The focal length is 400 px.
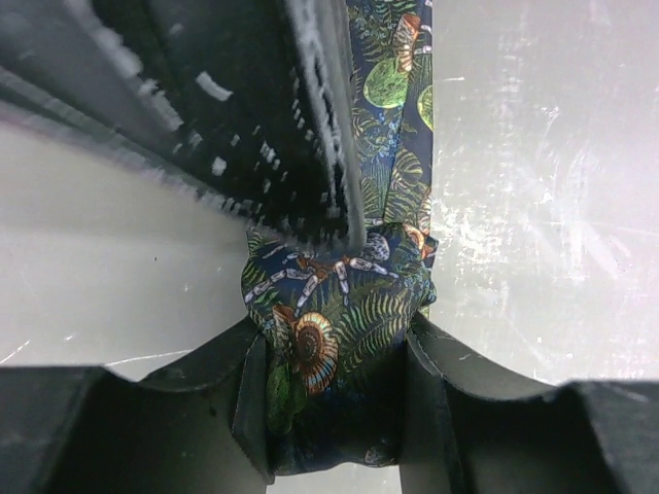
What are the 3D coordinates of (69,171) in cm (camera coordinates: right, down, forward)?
(-10.0, -2.9, 15.0)

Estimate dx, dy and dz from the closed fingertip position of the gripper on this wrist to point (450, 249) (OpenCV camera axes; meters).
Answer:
(0.042, -0.018, 0.001)

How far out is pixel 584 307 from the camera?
152 millimetres

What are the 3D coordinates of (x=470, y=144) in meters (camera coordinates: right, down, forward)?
(0.049, -0.037, 0.144)

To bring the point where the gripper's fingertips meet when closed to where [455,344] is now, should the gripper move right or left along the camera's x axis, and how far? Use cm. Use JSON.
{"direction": "right", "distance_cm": 2.7}

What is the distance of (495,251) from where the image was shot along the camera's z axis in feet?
0.49

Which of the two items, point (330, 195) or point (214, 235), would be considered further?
point (214, 235)

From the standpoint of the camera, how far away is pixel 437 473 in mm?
70

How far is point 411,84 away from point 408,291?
0.229 ft

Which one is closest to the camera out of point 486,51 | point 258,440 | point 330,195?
point 330,195

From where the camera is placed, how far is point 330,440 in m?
0.10

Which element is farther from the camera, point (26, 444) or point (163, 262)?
point (163, 262)

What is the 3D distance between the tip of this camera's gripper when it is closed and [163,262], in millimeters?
68

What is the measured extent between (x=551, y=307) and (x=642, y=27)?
0.10 m

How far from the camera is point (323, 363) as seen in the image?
0.10 metres

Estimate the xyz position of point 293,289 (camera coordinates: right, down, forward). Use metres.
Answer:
(-0.010, 0.010, 0.100)

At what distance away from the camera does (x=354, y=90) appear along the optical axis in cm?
13.3

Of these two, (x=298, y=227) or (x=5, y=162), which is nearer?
(x=298, y=227)

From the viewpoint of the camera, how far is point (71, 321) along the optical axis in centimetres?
15.9

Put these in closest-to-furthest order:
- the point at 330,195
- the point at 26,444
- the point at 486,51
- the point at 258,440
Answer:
the point at 26,444, the point at 330,195, the point at 258,440, the point at 486,51

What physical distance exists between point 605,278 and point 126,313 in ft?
0.61

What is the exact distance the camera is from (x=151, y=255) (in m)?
0.15

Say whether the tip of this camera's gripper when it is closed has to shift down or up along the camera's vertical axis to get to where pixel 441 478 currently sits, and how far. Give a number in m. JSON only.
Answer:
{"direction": "down", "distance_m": 0.021}

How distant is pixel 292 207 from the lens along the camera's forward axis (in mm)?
66

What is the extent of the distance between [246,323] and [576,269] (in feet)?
0.40

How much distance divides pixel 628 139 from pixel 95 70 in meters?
0.16

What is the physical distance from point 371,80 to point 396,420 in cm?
10.4
